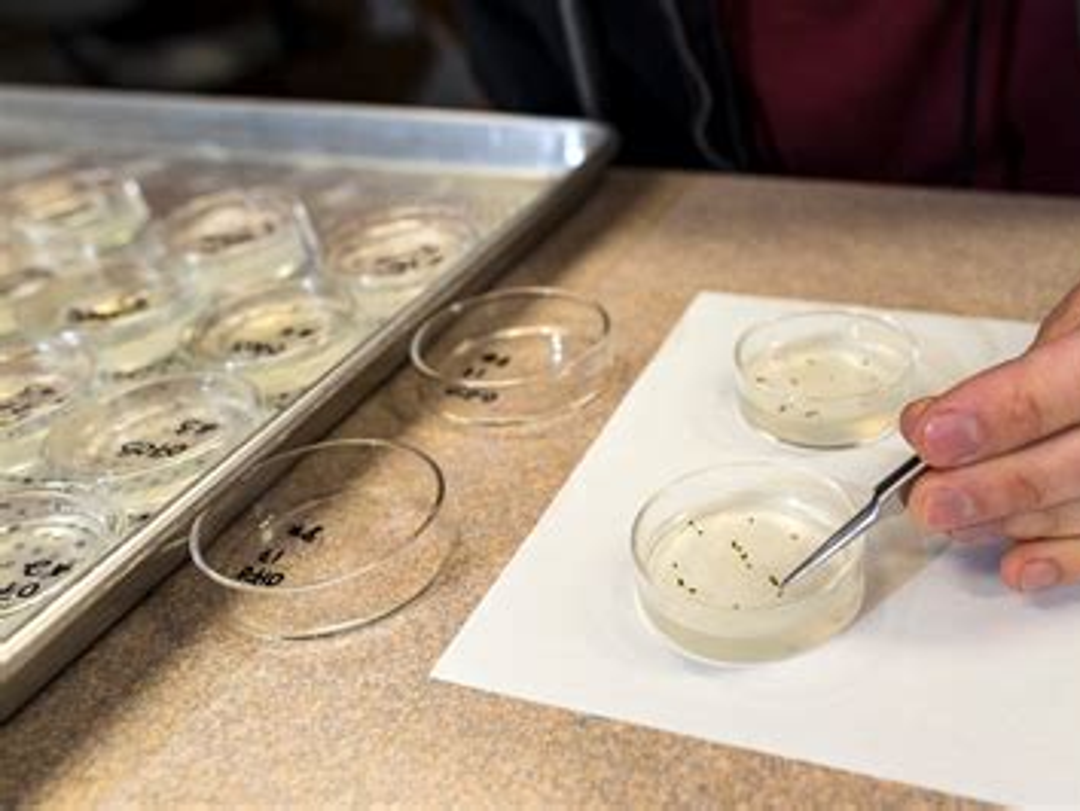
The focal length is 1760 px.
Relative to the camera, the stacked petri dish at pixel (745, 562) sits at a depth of 0.427 meters.
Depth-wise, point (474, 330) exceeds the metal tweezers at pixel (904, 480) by 0.118 meters.
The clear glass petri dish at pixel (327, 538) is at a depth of 0.455 meters.
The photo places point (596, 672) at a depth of 0.404 meters.
